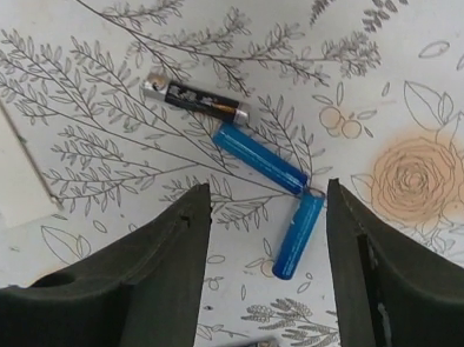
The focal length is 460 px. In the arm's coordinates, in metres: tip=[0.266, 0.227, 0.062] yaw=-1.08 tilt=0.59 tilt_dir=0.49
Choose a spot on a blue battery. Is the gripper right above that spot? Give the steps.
Blue battery: pixel (229, 138)
Spot straight below the gripper: (269, 151)
Error right in the picture ≈ -0.016 m
Error up in the picture ≈ 0.006 m
Picture right, in the arm's axes = (cos(yaw), sin(yaw)) = (cos(-1.08), sin(-1.08)) = (0.471, -0.882)
Picture up, in the arm's axes = (-sin(yaw), cos(yaw)) = (0.882, 0.471)
Move = error right × picture right + error up × picture up = -0.016 × (0.471, -0.882) + 0.006 × (0.882, 0.471) = (-0.002, 0.017) m
New position = tip + move = (0.266, 0.227) + (-0.002, 0.017) = (0.264, 0.244) m
Distance to move = √((-0.002)² + 0.017²) = 0.017 m
Lined up (within 0.02 m)? 0.017 < 0.02, so yes
